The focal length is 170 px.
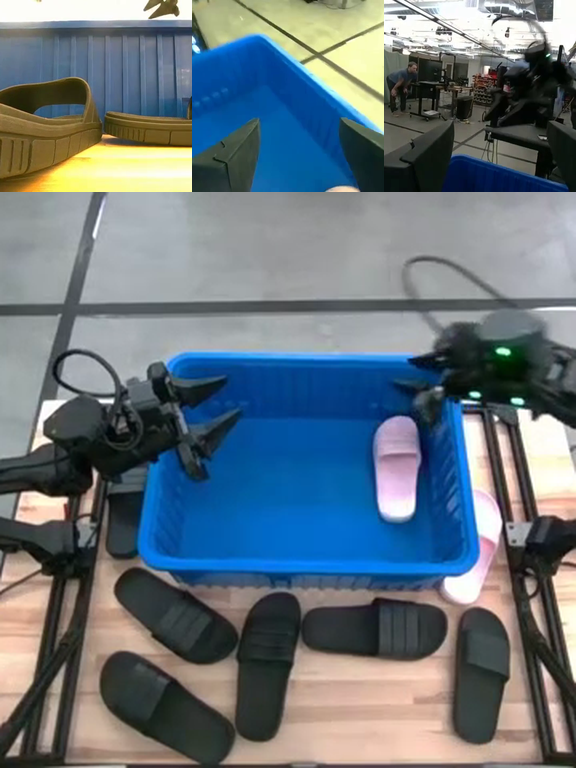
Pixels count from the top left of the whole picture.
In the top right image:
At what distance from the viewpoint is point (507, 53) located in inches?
205.96

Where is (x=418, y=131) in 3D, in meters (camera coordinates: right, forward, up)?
(-1.263, 3.607, -0.736)

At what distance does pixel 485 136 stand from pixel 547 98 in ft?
2.687

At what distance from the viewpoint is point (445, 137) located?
0.087 meters

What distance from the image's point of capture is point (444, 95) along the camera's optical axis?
5.047 m

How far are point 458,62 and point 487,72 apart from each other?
99.3 centimetres

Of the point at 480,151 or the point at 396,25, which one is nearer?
the point at 480,151

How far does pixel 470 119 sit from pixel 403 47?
10.593ft

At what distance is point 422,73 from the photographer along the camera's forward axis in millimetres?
4939

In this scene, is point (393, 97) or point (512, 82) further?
point (393, 97)

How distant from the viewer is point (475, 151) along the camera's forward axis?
2.923 metres

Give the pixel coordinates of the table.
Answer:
(426, 83)

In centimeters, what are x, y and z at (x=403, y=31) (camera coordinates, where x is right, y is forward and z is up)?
(-239.4, 547.4, 202.9)

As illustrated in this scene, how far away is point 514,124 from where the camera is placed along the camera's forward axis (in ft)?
1.198

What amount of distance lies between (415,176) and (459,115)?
4.628m

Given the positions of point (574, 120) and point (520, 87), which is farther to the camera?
point (574, 120)

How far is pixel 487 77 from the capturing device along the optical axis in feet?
18.001

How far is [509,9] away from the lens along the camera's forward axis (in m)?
3.465
